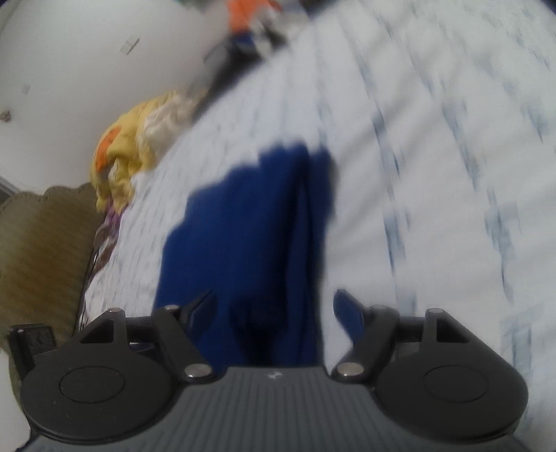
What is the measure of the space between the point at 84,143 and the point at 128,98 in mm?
616

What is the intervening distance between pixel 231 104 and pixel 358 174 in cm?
47.1

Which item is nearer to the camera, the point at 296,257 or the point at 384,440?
the point at 384,440

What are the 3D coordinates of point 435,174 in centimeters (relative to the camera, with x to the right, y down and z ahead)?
(10.7, -4.1, 15.0)

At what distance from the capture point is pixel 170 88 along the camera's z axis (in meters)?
1.835

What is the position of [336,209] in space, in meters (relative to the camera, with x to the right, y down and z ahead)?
(0.046, -0.019, 0.199)

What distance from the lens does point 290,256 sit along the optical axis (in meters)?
0.164

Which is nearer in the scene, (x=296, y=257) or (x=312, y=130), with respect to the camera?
(x=296, y=257)

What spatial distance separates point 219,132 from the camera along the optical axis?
19.84 inches

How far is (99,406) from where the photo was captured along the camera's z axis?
38 millimetres

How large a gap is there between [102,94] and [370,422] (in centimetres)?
257.6

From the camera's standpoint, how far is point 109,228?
102.2 centimetres

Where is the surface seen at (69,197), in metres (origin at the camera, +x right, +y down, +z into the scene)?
(-1.605, -0.286, 1.506)

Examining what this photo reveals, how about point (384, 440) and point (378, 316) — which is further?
point (378, 316)

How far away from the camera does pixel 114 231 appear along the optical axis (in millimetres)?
989

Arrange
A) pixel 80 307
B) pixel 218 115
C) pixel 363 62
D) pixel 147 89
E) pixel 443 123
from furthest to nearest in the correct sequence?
1. pixel 147 89
2. pixel 80 307
3. pixel 218 115
4. pixel 363 62
5. pixel 443 123

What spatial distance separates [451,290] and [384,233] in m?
0.060

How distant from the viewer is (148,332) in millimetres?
75

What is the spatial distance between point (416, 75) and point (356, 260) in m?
0.196

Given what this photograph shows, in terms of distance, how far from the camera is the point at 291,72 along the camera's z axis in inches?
15.83

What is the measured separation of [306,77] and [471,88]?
26.8cm

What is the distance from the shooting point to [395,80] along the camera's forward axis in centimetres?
21.2

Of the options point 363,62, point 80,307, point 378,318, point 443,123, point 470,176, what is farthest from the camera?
point 80,307
